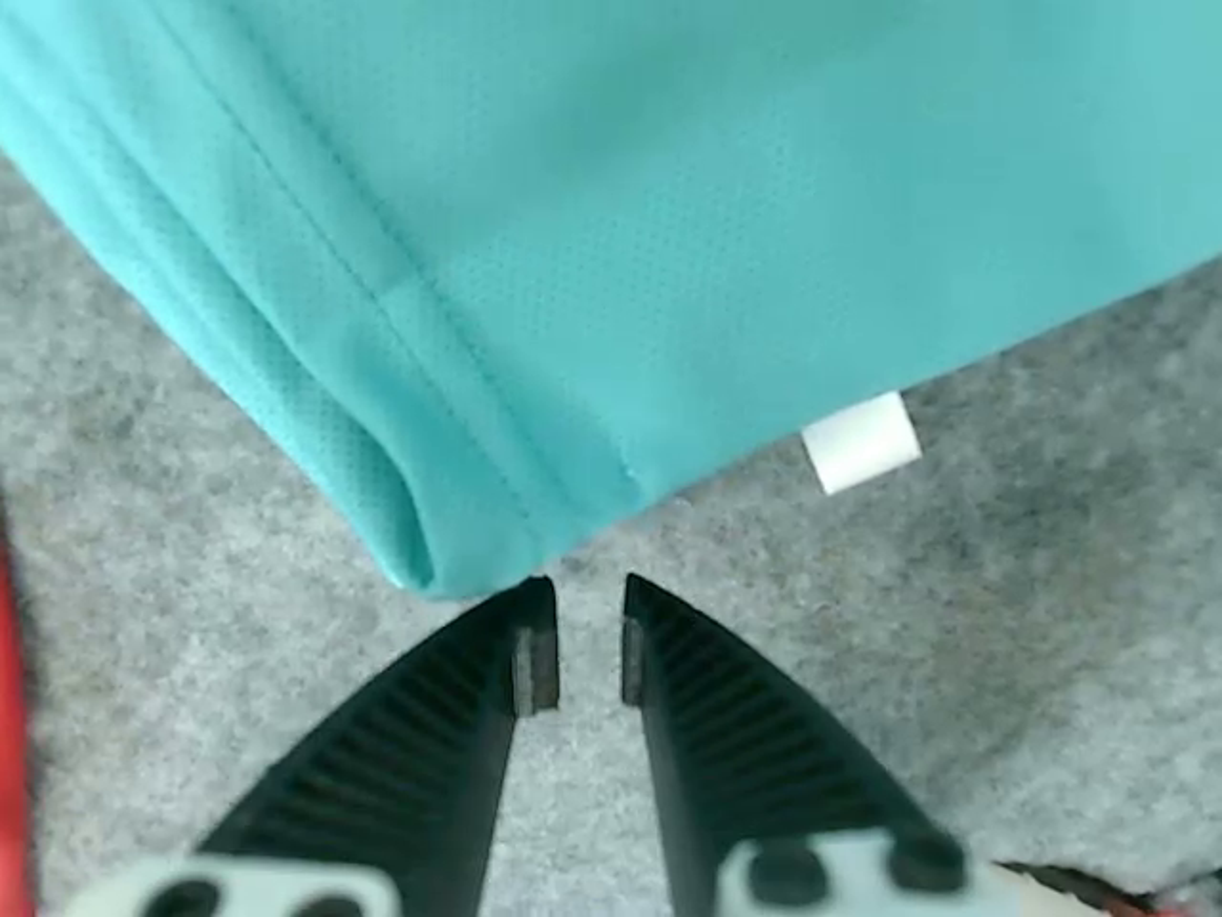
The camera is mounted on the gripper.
* **the small white tag measured width:** 15 mm
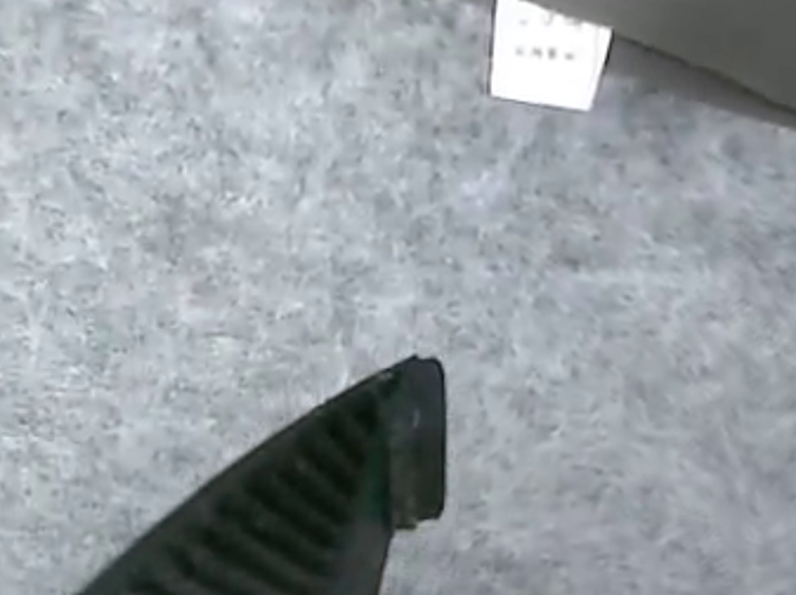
* **the small white label measured width:** 16 mm
